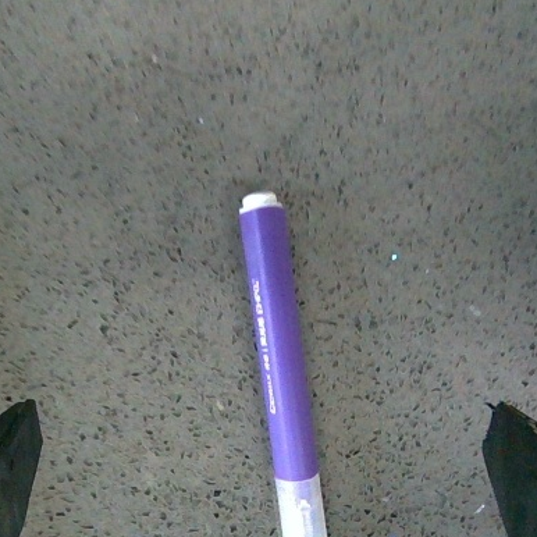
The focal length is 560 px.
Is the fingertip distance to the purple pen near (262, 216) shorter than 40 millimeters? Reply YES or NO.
NO.
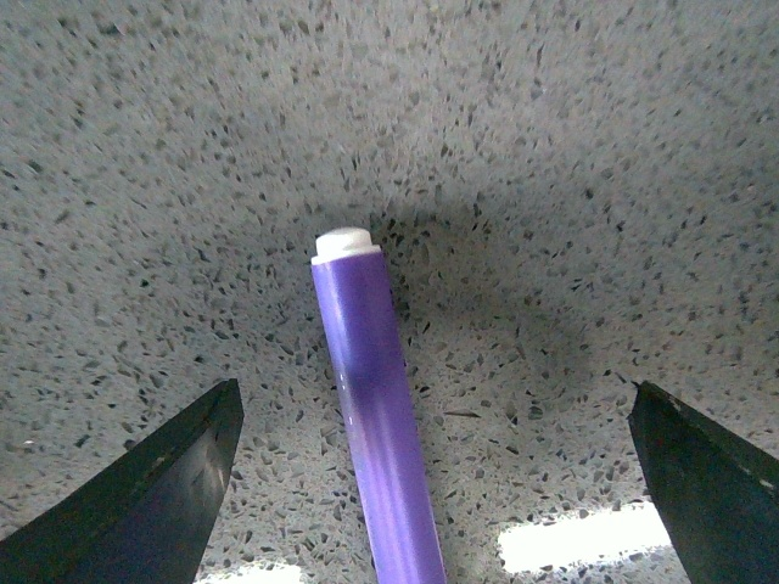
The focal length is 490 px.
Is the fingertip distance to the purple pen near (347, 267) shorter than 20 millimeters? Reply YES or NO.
NO.
